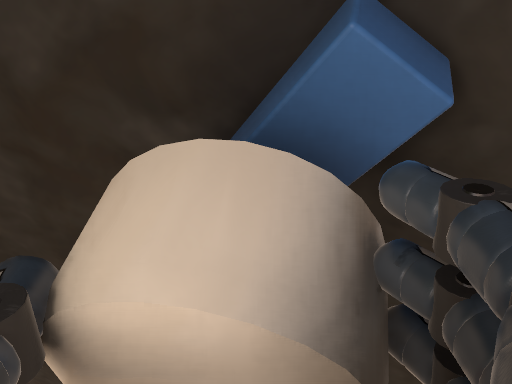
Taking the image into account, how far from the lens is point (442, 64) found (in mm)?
162

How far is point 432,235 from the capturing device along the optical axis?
0.11 metres

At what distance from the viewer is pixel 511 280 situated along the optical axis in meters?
0.08

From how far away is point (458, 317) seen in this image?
4.03 inches

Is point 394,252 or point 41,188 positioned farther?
point 41,188

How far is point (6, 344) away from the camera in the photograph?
0.331 ft

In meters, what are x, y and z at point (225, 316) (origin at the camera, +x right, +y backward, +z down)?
(-0.006, -0.097, 0.026)

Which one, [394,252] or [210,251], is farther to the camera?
[394,252]

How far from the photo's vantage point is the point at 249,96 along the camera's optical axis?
202mm

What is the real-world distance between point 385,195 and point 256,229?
37 millimetres

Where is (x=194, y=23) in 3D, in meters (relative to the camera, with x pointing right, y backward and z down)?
(-0.025, -0.184, -0.068)

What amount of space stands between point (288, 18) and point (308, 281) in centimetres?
11.0

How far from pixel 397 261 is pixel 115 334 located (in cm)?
7.4

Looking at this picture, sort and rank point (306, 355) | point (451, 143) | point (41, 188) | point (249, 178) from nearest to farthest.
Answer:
point (306, 355) → point (249, 178) → point (451, 143) → point (41, 188)

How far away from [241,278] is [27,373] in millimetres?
58

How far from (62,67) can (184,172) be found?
12.8cm

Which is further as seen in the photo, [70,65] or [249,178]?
[70,65]

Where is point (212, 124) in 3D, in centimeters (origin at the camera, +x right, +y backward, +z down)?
(-2.1, -21.9, -3.2)

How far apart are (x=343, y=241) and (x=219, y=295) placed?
0.131ft

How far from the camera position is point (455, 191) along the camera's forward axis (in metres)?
0.10

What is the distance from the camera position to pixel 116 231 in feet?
0.38

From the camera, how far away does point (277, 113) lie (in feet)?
0.55

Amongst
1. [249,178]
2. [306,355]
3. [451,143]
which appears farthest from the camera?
[451,143]
